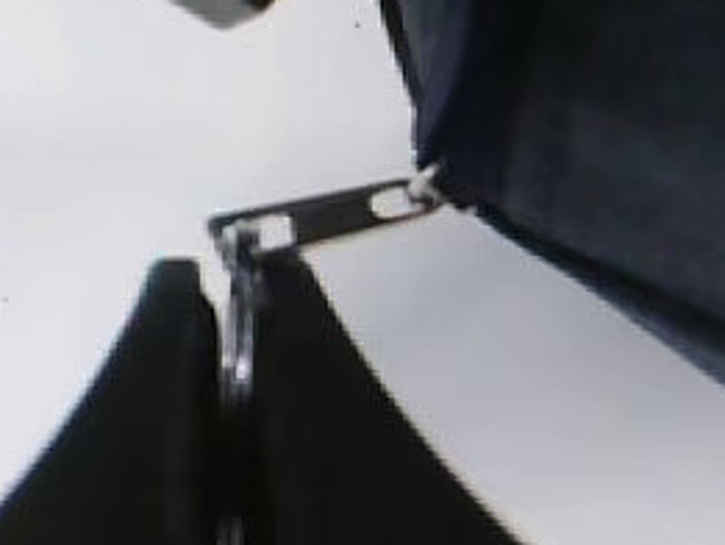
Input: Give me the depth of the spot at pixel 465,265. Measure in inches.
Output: Estimated at 9.0 inches.
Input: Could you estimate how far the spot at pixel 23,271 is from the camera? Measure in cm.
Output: The spot at pixel 23,271 sits about 25.0 centimeters away.
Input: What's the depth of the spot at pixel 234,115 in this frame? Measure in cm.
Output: About 24.4 centimeters from the camera.
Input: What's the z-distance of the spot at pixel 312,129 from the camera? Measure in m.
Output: Maybe 0.239 meters.
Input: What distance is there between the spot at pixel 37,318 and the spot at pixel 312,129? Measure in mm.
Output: Straight line: 61 millimeters.
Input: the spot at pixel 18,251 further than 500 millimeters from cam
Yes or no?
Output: No.
